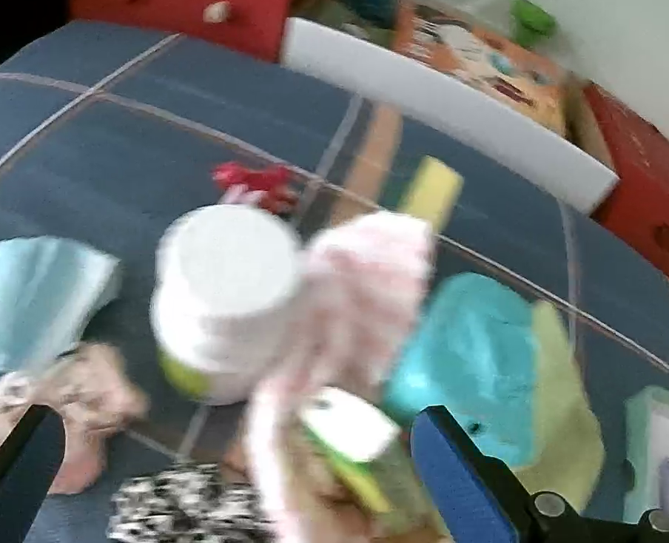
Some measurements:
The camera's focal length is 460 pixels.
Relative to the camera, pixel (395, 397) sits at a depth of 18.8 cm.
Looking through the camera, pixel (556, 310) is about 34.1 cm away.
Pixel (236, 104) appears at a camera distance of 35.8 cm.
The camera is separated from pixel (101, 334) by 21.8 cm.
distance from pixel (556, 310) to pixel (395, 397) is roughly 22.0 cm
